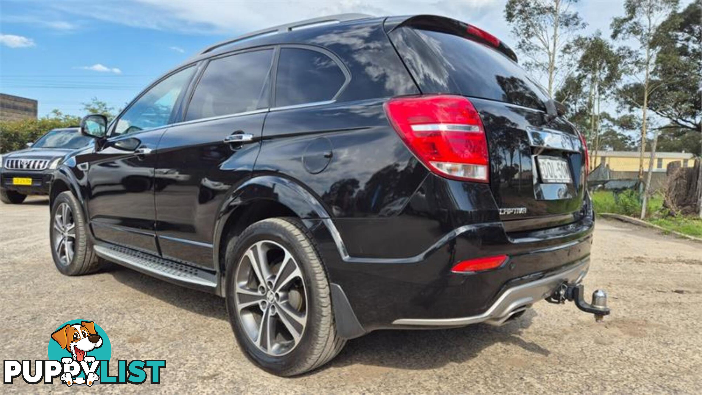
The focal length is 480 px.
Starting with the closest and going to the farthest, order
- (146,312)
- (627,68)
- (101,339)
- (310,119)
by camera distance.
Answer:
(310,119) → (101,339) → (146,312) → (627,68)

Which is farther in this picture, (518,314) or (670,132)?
(670,132)

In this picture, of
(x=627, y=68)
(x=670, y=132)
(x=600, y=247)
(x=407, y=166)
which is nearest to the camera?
(x=407, y=166)

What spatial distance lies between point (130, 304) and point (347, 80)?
2340 mm

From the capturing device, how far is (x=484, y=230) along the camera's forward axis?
1954 mm

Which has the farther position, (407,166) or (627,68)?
(627,68)

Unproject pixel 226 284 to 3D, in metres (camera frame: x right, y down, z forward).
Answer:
(-0.67, 0.47, 2.61)

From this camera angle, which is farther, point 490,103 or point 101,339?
point 101,339

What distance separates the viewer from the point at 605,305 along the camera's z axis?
2352mm

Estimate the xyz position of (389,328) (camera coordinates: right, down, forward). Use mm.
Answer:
(166, 570, 2102)

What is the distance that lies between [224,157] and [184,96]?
93 centimetres

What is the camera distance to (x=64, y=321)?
308 cm

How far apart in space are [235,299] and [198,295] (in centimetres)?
131

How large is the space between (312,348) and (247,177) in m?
0.93

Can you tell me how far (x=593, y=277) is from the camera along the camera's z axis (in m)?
4.72

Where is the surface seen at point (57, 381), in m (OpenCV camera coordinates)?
(-1.41, 0.88, 2.32)

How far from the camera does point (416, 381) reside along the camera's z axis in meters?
2.32

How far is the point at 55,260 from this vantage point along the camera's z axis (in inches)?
175

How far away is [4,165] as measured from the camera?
34.0 feet

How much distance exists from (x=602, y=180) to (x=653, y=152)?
1.91 m

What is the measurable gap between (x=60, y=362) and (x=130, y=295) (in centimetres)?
121

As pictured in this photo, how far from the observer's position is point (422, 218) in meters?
1.94

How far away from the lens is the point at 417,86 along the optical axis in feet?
6.95
